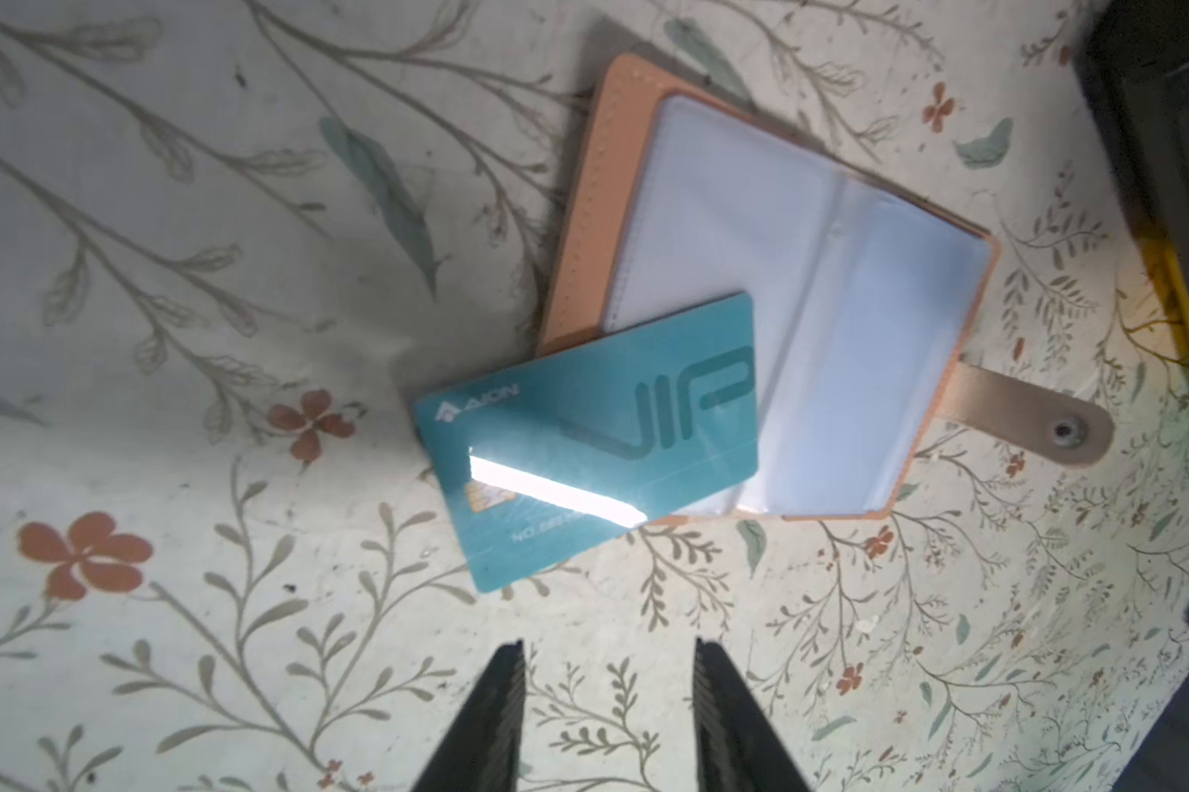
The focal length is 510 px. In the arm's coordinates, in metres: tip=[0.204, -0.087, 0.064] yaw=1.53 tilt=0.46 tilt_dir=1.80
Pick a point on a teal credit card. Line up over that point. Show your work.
Teal credit card: at (577, 444)
Where the gripper would land: (532, 534)
Gap right in the image ≈ 0.012 m
Gap up in the image ≈ 0.023 m
Image right, in the arm's axes = (cos(yaw), sin(yaw)) = (cos(1.53), sin(1.53)) = (0.041, 0.999)
Image up, in the arm's axes = (-sin(yaw), cos(yaw)) = (-0.999, 0.041)
Move = gap right × image right + gap up × image up = 0.012 × (0.041, 0.999) + 0.023 × (-0.999, 0.041) = (-0.022, 0.013) m
Goal = tip + move = (0.204, -0.087) + (-0.022, 0.013) = (0.182, -0.074) m
Distance to move = √((-0.022)² + 0.013²) = 0.026 m
Lined up before the move (within 0.02 m)? 0.026 ≥ 0.02, so no
